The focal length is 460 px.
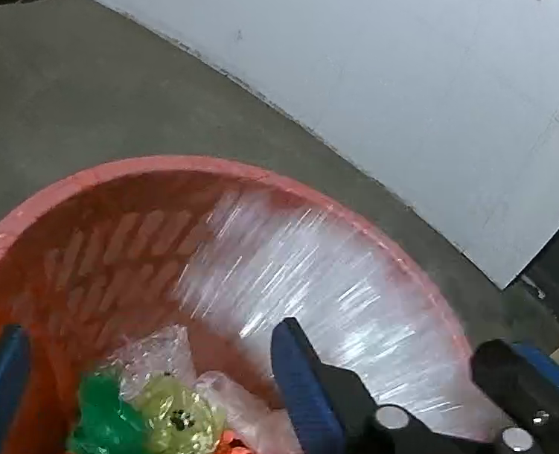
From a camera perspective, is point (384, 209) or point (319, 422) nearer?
point (319, 422)

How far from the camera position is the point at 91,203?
0.234m

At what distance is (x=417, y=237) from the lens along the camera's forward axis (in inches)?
49.38

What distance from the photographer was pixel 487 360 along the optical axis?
5.93 inches

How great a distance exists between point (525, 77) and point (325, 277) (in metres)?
1.012

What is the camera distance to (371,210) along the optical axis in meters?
1.255

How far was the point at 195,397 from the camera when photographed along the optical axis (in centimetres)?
30.7

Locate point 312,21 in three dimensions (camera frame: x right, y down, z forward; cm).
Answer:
(12.3, -58.5, 124.8)

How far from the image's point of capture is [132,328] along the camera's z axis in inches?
13.12

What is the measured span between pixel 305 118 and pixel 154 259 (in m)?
1.175

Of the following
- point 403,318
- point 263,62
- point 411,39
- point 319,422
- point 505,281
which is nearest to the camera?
point 319,422

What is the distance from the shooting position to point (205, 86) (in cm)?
139.8

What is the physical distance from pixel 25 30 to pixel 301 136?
0.984 meters

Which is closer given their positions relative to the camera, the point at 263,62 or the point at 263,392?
the point at 263,392

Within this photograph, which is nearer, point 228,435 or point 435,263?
point 228,435

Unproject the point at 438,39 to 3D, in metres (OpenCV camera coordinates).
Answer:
(0.444, -0.473, 1.091)

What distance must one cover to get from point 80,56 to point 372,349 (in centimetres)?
132.1

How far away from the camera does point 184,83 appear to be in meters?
1.364

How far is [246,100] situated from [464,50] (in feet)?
2.300

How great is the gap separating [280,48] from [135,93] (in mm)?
464

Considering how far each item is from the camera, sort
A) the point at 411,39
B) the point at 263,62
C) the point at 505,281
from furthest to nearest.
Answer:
the point at 263,62
the point at 505,281
the point at 411,39

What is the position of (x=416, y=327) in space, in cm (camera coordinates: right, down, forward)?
(9.0, 6.3, 28.3)

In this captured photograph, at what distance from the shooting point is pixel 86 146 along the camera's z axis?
0.994m
